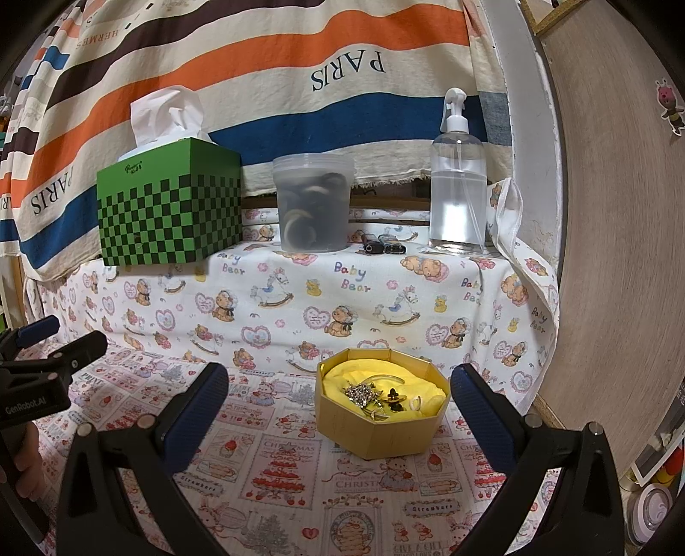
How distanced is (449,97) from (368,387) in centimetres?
33.5

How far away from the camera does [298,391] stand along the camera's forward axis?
0.27m

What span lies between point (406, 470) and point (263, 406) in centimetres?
15.1

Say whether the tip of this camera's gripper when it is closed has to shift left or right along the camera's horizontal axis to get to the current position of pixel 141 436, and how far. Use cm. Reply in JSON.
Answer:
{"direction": "left", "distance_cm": 5.8}

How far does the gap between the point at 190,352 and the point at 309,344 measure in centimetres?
16.9

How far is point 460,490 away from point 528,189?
0.37 metres

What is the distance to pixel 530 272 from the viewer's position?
0.23 meters

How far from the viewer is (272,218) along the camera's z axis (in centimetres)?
35.2

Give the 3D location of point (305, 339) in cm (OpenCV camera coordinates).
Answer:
(-3.7, 5.6, 28.0)

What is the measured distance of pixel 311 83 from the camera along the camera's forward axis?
0.920ft

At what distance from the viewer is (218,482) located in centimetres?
14.1

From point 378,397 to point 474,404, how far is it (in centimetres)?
16.0

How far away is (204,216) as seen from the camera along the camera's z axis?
24.6 cm

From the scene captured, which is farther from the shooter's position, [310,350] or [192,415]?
[310,350]

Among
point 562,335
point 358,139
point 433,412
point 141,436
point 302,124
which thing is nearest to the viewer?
point 141,436

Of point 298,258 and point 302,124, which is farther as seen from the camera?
point 302,124

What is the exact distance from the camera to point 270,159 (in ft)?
1.04

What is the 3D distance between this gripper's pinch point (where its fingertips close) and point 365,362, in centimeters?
14.0

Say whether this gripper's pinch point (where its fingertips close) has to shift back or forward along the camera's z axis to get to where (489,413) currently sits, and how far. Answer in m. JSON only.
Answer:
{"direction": "back", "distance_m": 0.060}

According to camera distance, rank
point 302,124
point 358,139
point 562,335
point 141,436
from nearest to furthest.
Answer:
point 141,436 → point 562,335 → point 358,139 → point 302,124

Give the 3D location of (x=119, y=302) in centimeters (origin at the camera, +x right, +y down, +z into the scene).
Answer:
(-32.0, 2.0, 27.9)

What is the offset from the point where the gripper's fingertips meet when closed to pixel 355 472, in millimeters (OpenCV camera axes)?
(10, 101, 31)

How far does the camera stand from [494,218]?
0.874ft

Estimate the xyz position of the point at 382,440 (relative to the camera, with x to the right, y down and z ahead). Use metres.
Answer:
(0.031, 0.109, 0.164)

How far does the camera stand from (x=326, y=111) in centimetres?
28.7

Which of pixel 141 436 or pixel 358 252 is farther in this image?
pixel 358 252

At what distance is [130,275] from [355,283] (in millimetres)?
296
